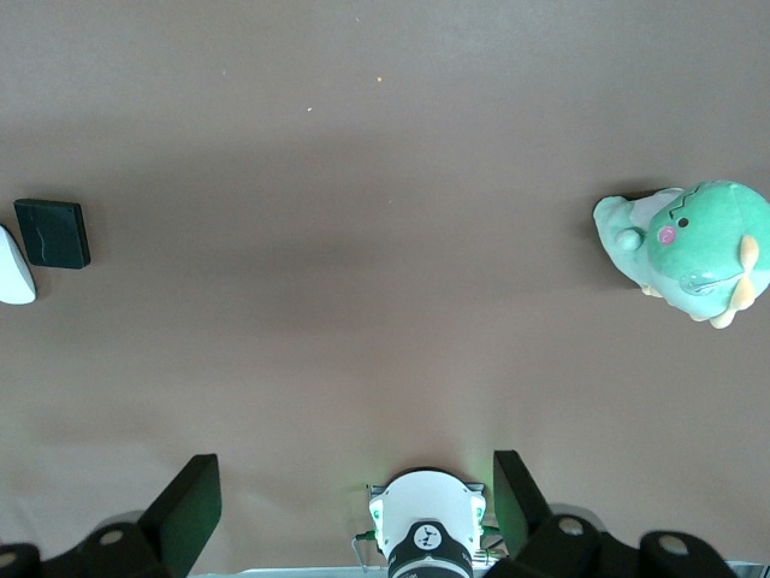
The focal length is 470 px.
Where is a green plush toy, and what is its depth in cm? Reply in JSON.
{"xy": [692, 248], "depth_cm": 39.8}
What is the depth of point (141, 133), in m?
0.532
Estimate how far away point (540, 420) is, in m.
0.689
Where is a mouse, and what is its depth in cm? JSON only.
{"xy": [16, 270], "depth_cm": 59.7}
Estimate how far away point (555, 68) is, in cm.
48.8
